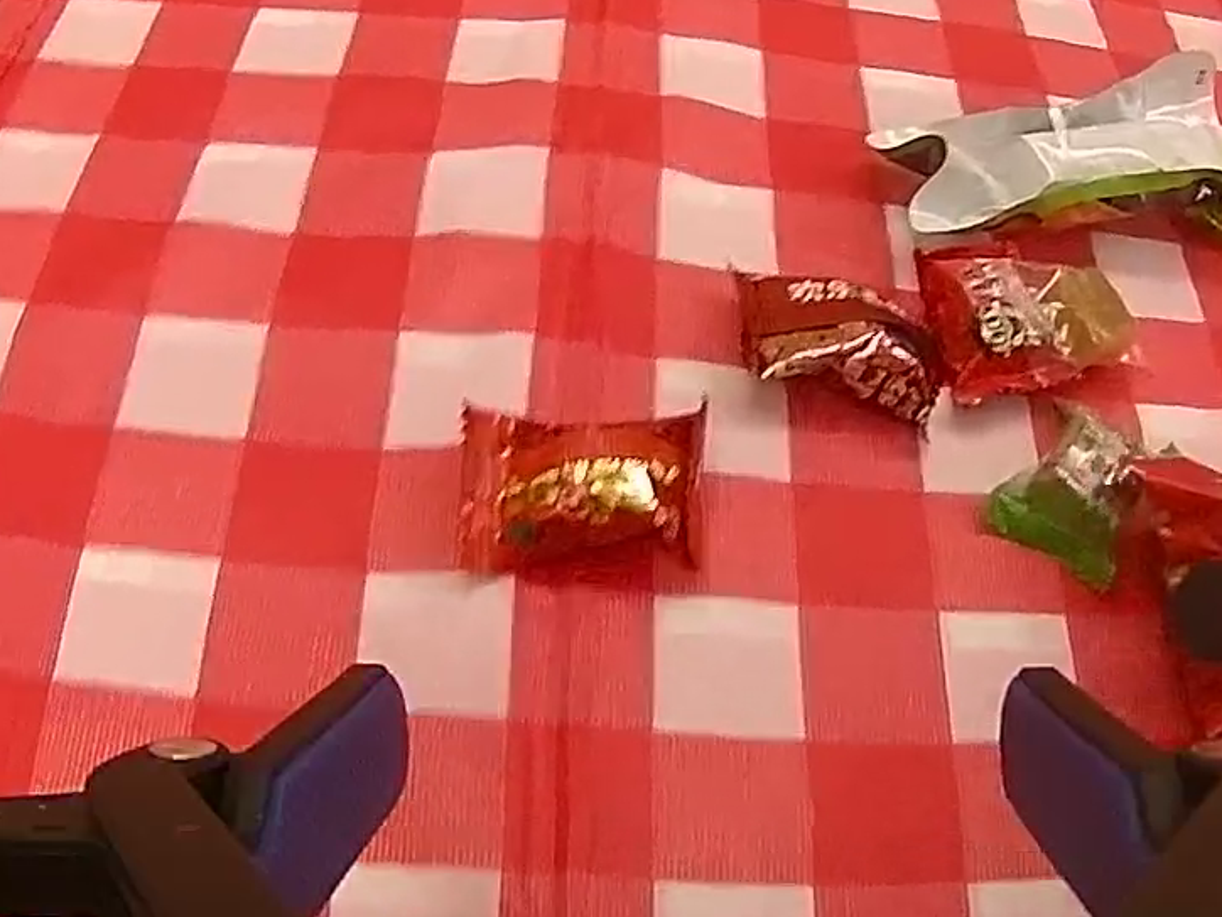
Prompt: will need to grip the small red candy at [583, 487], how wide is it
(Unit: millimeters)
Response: 27 millimeters.

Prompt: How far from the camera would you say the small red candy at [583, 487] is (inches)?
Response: 9.0 inches.

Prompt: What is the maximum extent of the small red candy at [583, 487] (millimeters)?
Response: 44 millimeters.

